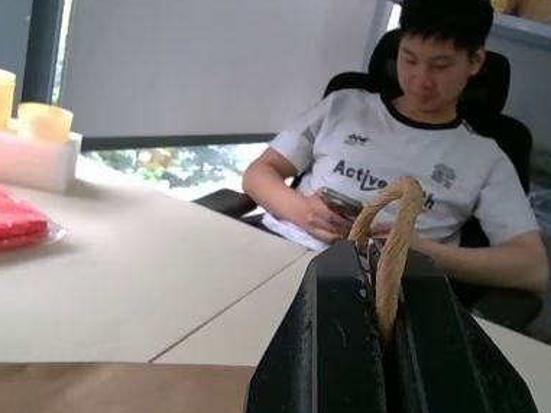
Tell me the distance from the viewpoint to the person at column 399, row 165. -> 113.1 cm.
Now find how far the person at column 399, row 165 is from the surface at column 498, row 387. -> 109.7 cm.
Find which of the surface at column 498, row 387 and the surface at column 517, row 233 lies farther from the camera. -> The surface at column 517, row 233.
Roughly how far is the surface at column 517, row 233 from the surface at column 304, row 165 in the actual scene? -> 45.4 cm.
